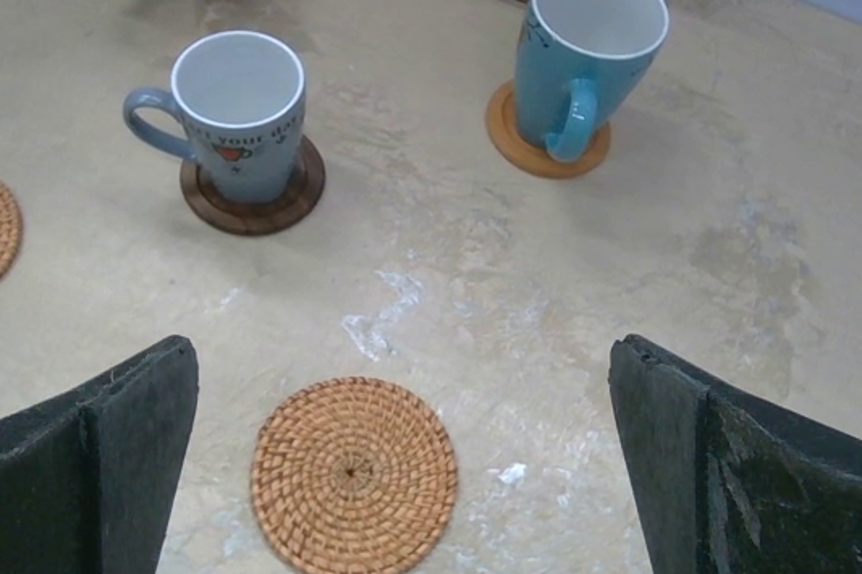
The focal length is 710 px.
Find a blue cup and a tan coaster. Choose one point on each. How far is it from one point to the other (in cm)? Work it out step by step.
Blue cup: pixel (595, 29), depth ≈ 44.2 cm
Tan coaster: pixel (353, 468), depth ≈ 36.5 cm
Offset in the image plane ≈ 29.4 cm
Depth offset = 44.2 - 36.5 = 7.7 cm
Total distance = √(offset in the image plane² + depth offset²) = √(29.4² + 7.7²) = 30.4 cm
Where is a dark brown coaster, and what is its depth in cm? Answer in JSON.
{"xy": [238, 217], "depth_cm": 42.6}
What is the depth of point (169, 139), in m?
0.405
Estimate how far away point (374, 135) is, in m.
0.478
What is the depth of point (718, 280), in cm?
45.4
